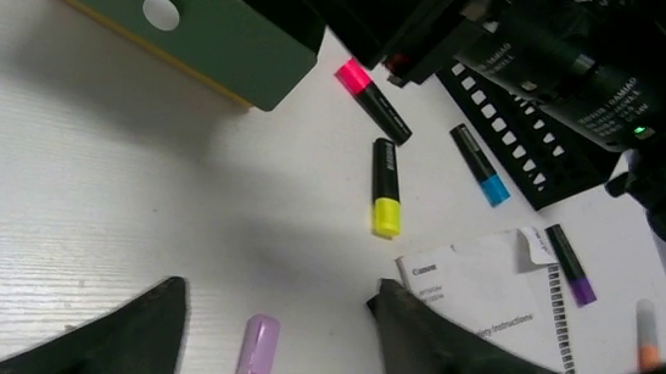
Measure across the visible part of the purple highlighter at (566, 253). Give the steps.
True span ≈ 10.4 cm
Endpoints: (554, 226), (588, 304)
Span in pixels = sqrt((588 - 554)^2 + (304 - 226)^2) = 85 px
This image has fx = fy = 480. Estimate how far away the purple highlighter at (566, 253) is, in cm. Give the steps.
Depth = focal length * true span / span in pixels = 480 * 10.4 / 85 = 58.7 cm
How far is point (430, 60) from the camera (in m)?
0.224
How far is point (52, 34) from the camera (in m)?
0.361
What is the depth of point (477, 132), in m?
0.603
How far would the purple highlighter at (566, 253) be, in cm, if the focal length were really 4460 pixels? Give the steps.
Depth = focal length * true span / span in pixels = 4460 * 10.4 / 85 = 545.7 cm
